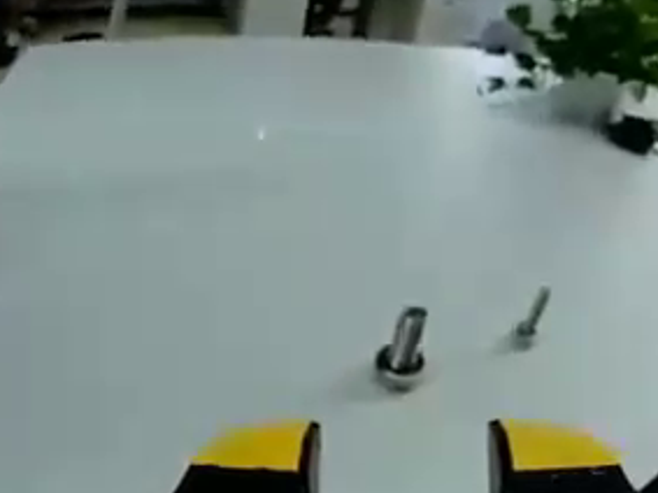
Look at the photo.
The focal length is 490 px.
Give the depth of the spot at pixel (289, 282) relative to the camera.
Approx. 17.3 inches
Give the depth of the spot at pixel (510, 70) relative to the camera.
Approx. 49.4 inches
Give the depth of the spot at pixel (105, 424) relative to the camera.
Approx. 11.7 inches
